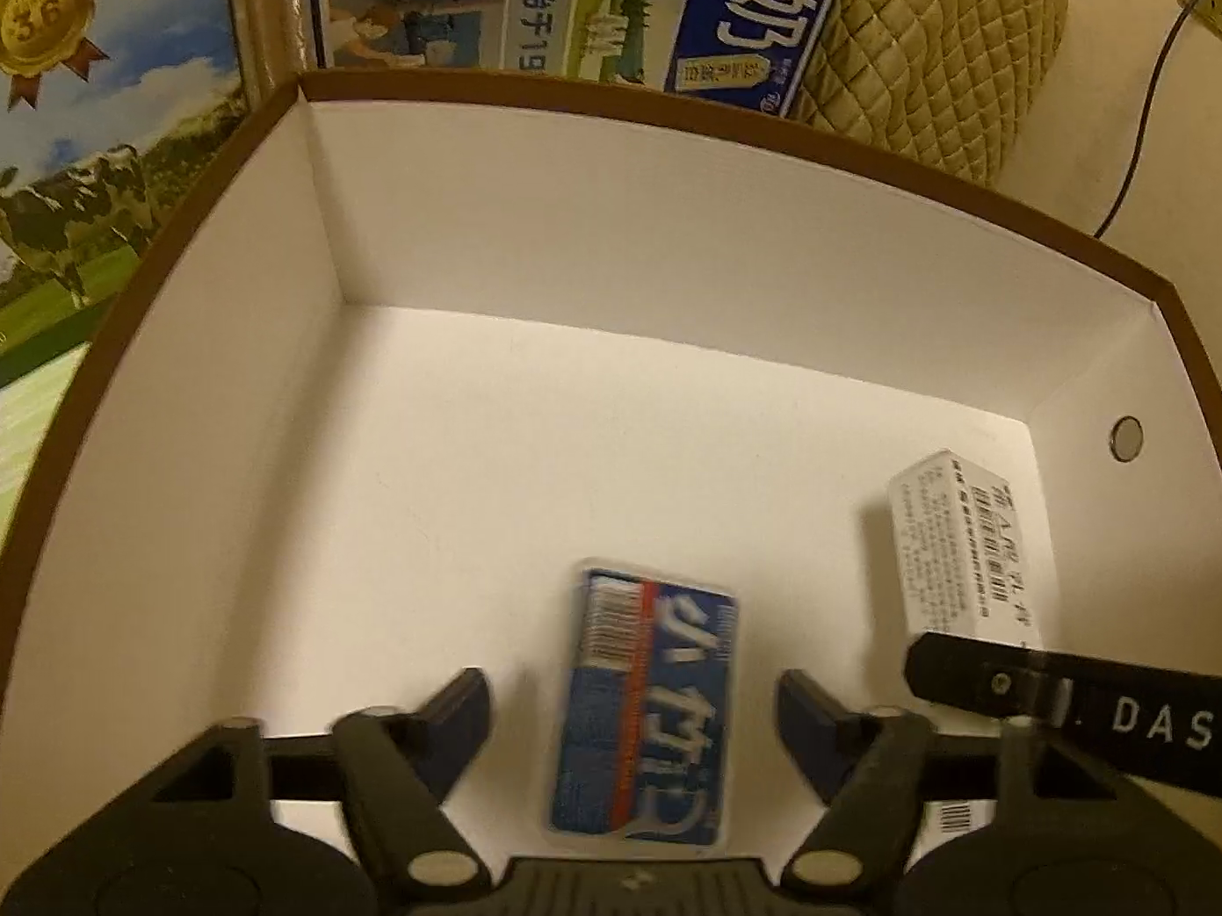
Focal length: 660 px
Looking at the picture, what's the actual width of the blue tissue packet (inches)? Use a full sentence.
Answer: The width across the blue tissue packet works out to 2 inches.
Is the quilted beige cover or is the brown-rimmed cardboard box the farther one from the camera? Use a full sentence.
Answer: Between the quilted beige cover and the brown-rimmed cardboard box, the greater distance from the camera belongs to the quilted beige cover.
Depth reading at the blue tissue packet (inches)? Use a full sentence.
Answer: The camera is separated from the blue tissue packet by 7 inches.
